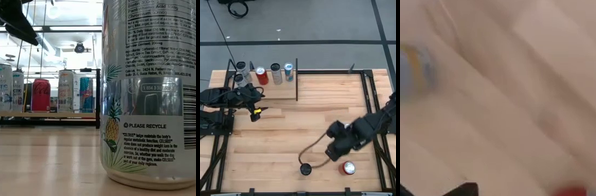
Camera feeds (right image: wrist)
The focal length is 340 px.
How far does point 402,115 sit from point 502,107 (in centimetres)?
10.5

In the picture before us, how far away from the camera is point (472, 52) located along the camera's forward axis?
1.113ft

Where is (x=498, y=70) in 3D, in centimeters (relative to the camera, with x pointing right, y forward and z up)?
(0.1, 33.5, 2.6)

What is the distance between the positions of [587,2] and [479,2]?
9.8cm

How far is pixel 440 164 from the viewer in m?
0.364

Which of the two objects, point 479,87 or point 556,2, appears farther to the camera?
point 479,87

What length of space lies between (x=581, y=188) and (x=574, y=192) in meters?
0.016

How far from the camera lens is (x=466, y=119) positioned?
1.149 ft

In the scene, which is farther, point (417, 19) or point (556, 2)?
point (417, 19)

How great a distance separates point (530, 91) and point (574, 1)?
90 mm

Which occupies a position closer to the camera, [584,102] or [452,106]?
[584,102]

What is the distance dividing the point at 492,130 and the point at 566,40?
0.113m

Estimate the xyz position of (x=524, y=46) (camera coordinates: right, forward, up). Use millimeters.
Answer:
(26, 326, 48)

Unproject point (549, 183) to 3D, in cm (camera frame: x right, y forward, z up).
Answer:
(5.3, 33.6, -8.6)

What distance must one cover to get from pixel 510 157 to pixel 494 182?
0.108 feet

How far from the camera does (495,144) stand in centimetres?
34.6

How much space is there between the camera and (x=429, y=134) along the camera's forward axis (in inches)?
14.28

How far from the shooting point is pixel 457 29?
0.340m

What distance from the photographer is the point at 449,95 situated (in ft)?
1.153

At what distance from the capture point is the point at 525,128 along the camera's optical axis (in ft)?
1.101

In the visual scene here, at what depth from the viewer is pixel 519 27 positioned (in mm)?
325
